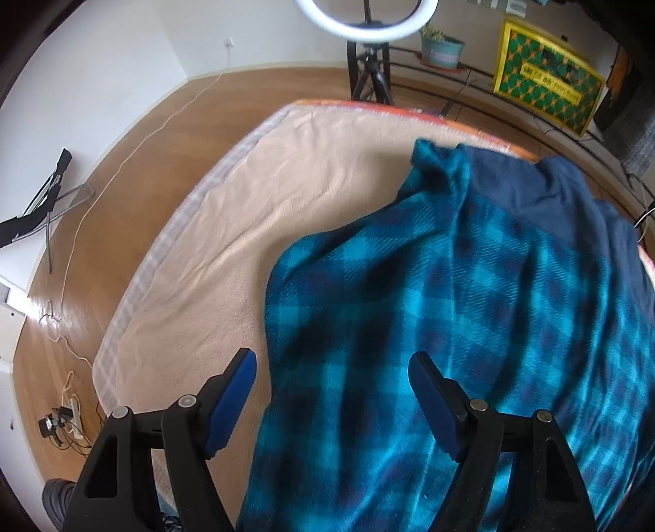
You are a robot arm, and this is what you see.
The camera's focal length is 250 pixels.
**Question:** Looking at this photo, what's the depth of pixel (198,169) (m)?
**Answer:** 0.828 m

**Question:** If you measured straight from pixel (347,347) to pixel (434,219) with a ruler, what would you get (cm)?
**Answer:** 12.4 cm

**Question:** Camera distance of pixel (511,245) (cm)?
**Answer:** 19.1 cm

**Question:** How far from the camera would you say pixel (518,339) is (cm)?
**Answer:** 15.7 cm

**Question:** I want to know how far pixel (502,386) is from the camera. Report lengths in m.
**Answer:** 0.147 m

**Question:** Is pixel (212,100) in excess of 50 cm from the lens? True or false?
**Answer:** true

